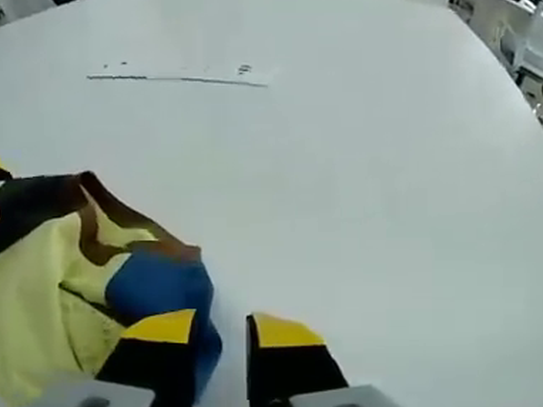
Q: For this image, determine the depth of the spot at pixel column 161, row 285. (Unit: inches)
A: 5.3
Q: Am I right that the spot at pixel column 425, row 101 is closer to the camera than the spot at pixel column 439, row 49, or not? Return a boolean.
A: true
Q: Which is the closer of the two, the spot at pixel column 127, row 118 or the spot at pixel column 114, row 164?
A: spot at pixel column 114, row 164
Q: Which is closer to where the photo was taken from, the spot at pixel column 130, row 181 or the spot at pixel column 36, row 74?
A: spot at pixel column 130, row 181
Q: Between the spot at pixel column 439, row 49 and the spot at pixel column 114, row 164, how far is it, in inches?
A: 22.2
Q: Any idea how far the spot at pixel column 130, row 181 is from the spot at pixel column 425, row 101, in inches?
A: 14.0
